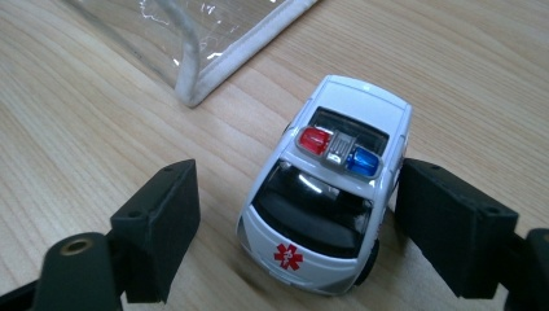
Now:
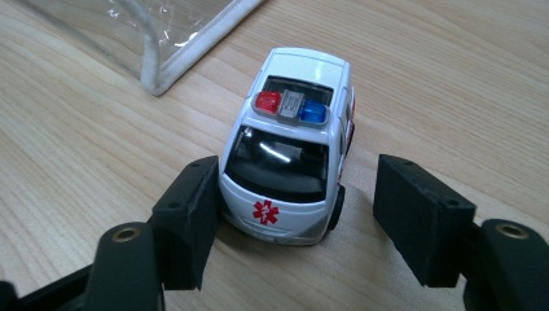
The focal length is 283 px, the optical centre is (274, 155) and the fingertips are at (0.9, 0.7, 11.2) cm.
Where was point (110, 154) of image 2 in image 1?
[139, 170]
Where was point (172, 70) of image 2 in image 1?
[209, 80]
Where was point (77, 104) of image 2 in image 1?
[106, 109]
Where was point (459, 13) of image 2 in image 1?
[518, 39]
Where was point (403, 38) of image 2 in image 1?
[456, 63]
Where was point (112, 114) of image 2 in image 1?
[142, 124]
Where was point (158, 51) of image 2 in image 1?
[198, 61]
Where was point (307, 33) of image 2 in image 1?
[352, 49]
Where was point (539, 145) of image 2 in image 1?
out of view
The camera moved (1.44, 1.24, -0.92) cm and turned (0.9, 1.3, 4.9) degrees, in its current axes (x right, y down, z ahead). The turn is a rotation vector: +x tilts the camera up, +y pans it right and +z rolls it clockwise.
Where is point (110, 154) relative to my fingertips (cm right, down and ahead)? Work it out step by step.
Match in image 1: (139, 170)
Lens distortion: small
Without the rotation = (139, 170) rotated by (-0.9, -1.3, -4.9) degrees = (133, 187)
Shift in y = 187 − 154 = 33 px
Pixels from centre = 187 − 155 = 32 px
Depth = (focal length × move down − pixels from centre × move ahead) / shift = (283 × 1.24 − 32 × (-0.92)) / 33 = (350.92 − (-29.44)) / 33 = 380.36 / 33 = 11.5 cm
Right of the camera = (x − centre x) × depth / focal length = (110 − 274) × 11.5 / 283 = -6.7 cm
Down from the camera = (y − centre y) × depth / focal length = (154 − 155) × 11.5 / 283 = 0.0 cm
From the fingertips = (right, down, depth) − fingertips = (-6.7, 0.0, 11.5) − (0.9, 0.7, 11.2) = (-7.6, -0.7, 0.3) cm
Between the fingers? no
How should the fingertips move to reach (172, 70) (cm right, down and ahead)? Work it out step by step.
Match in image 1: (209, 80)
Lens distortion: small
Without the rotation = (209, 80) rotated by (-0.9, -1.3, -4.9) degrees = (196, 90)
Shift in x = 196 − 172 = 24 px
Pixels from centre = 196 − 274 = -78 px
Depth = (focal length × move right − pixels from centre × move ahead) / shift = (283 × 1.44 − (-78) × (-0.92)) / 24 = (407.52 − 71.76) / 24 = 335.76 / 24 = 14.0 cm
Right of the camera = (x − centre x) × depth / focal length = (172 − 274) × 14.0 / 283 = -5.0 cm
Down from the camera = (y − centre y) × depth / focal length = (70 − 155) × 14.0 / 283 = -4.2 cm
From the fingertips = (right, down, depth) − fingertips = (-5.0, -4.2, 14.0) − (0.9, 0.7, 11.2) = (-5.9, -4.9, 2.8) cm
Between the fingers? no
